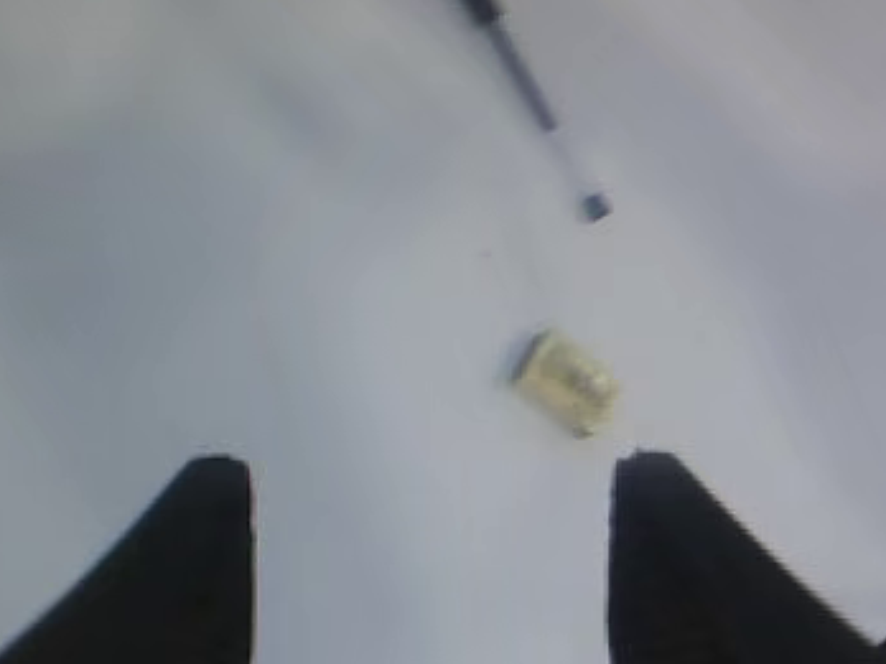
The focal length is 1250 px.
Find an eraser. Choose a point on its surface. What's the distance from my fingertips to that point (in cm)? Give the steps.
Where the fingertips would meet: pixel (433, 546), depth ≈ 12.0 cm
Eraser: pixel (566, 382), depth ≈ 42.4 cm
Ahead = object depth - fingertip depth = 42.4 - 12.0 = 30.4 cm
Right of the fingertips ≈ 5.1 cm
Down from the fingertips ≈ 2.5 cm
Straight-line distance = √(ahead² + right² + down²) = √(30.4² + 5.1² + 2.5²) = 30.9 cm
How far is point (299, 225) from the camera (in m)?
0.401
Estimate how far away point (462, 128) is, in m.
0.439
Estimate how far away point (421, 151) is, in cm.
42.9
